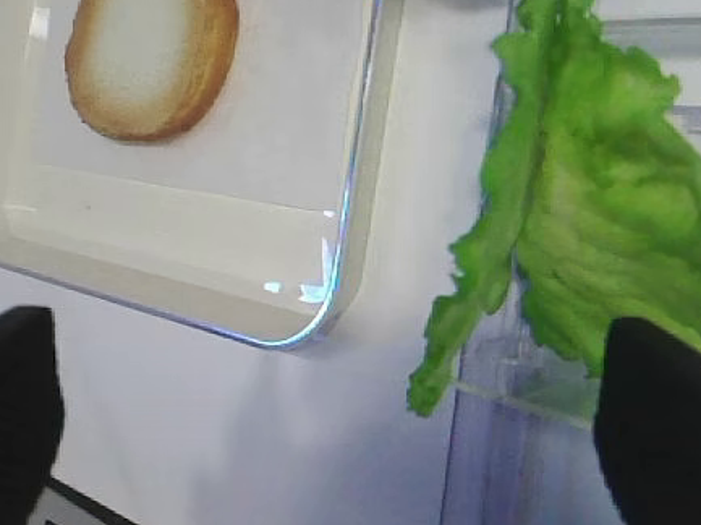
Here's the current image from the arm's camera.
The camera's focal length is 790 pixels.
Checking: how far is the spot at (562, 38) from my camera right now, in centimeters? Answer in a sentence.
The camera sees the spot at (562, 38) at a depth of 14.9 centimeters.
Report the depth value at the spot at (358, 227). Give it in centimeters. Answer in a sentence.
The camera is separated from the spot at (358, 227) by 27.8 centimeters.
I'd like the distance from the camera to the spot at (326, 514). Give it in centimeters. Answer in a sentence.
From the viewpoint of this photo, the spot at (326, 514) is 29.1 centimeters away.
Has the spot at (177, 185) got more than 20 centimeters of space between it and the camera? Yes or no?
yes
